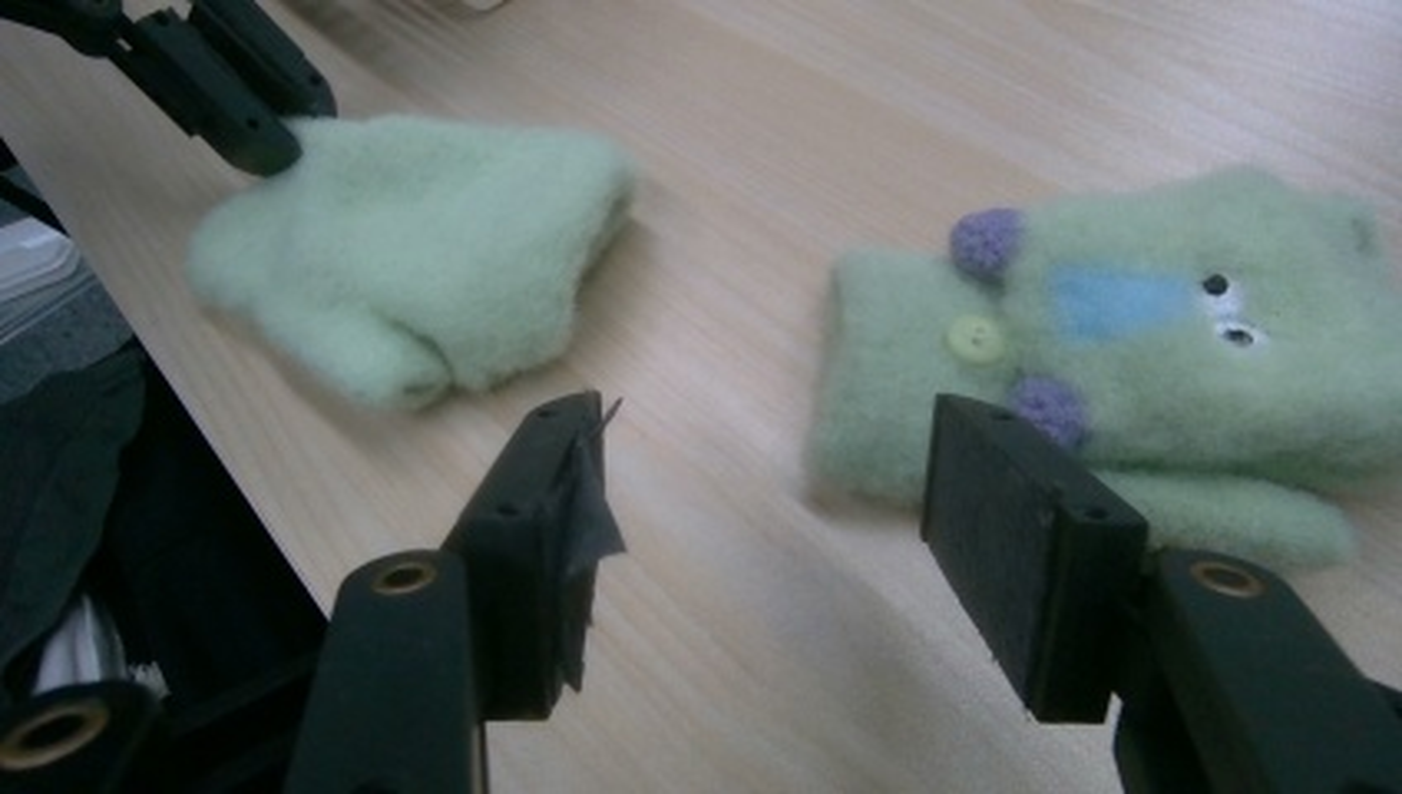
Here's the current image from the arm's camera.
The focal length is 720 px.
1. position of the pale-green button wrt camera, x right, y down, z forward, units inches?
(2.2, -0.4, 5.6)
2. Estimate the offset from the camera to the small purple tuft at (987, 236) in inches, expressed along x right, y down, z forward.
(2.3, -1.3, 5.8)
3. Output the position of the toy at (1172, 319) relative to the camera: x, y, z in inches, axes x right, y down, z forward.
(3.3, -0.5, 5.1)
